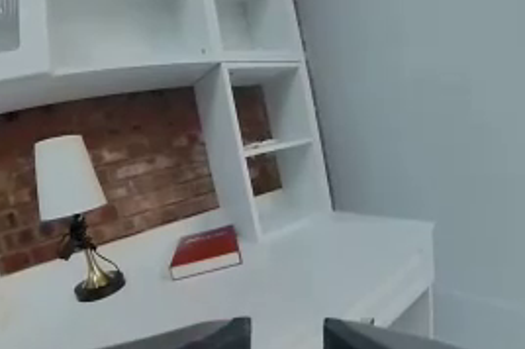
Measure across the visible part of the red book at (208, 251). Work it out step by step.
Actual size ≈ 17.5 cm
Endpoints: (171, 261), (238, 244)
Size in the image = √((238 - 171)² + (261 - 244)²) = 69 px
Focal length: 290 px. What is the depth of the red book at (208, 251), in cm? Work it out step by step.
Depth = focal length × actual size / size in the image = 290 × 17.5 / 69 = 73.6 cm
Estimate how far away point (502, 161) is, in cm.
77.9
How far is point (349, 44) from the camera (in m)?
1.092
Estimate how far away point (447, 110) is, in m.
0.875
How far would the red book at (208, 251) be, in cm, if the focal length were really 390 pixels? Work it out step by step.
Depth = focal length × actual size / size in the image = 390 × 17.5 / 69 = 98.9 cm
